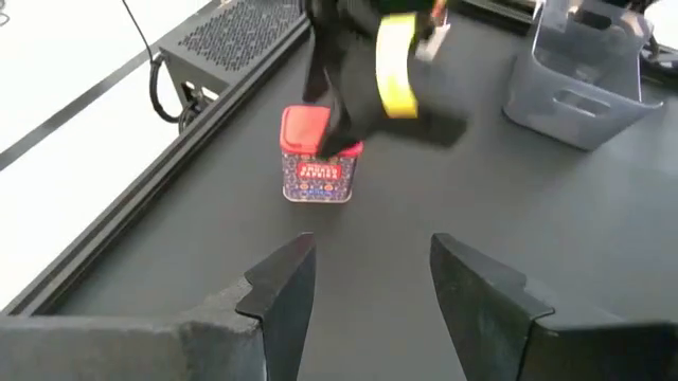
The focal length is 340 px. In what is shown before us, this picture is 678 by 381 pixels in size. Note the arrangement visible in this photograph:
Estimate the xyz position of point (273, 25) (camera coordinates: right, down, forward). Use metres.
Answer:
(-0.186, -0.460, 0.935)

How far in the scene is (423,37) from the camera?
199 mm

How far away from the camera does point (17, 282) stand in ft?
3.426

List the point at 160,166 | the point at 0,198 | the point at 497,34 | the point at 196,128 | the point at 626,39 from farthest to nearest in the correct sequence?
1. the point at 0,198
2. the point at 497,34
3. the point at 626,39
4. the point at 196,128
5. the point at 160,166

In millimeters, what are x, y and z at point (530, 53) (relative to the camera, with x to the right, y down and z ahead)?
(207, -155, 375)

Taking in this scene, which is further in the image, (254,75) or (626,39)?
(626,39)

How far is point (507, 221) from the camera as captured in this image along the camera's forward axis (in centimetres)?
35.0

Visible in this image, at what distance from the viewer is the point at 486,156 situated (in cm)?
39.4

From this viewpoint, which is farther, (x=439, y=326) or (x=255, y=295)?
(x=439, y=326)

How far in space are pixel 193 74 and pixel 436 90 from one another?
0.853 metres

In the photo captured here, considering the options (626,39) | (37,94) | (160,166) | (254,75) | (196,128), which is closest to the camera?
(160,166)

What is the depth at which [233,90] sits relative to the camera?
1.262 ft

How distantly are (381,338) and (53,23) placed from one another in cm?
225.0

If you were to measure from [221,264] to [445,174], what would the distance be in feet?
0.803

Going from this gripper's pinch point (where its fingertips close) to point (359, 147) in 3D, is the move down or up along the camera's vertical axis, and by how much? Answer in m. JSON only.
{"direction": "up", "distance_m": 0.056}

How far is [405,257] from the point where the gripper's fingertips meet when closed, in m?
0.217

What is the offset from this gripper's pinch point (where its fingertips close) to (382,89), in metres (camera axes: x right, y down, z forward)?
(0.007, -0.063, 0.036)

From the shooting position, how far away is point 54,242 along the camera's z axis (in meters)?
1.117

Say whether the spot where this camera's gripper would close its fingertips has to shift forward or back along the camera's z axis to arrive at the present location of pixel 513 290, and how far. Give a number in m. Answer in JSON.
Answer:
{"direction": "back", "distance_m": 0.041}

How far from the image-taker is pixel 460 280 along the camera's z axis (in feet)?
0.279

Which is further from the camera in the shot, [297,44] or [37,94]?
[37,94]

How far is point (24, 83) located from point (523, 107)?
76.30 inches

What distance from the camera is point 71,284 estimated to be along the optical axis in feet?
0.872

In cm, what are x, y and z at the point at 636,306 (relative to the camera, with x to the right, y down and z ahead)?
(27.2, 10.4, 31.4)

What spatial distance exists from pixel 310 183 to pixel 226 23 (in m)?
0.804

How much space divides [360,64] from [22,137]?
5.614 ft

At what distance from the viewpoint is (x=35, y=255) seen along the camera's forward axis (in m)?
1.091
